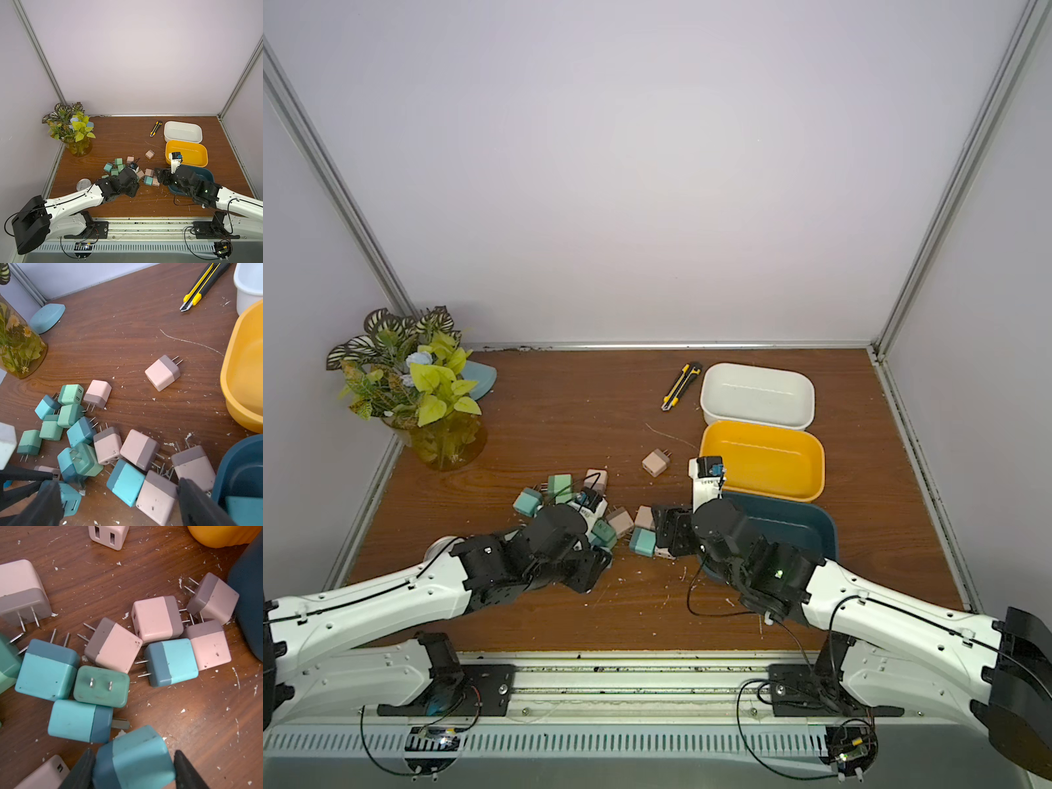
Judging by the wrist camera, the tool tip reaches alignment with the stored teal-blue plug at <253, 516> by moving down.
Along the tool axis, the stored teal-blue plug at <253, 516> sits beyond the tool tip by 3.4 cm.
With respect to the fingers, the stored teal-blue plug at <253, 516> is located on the right.
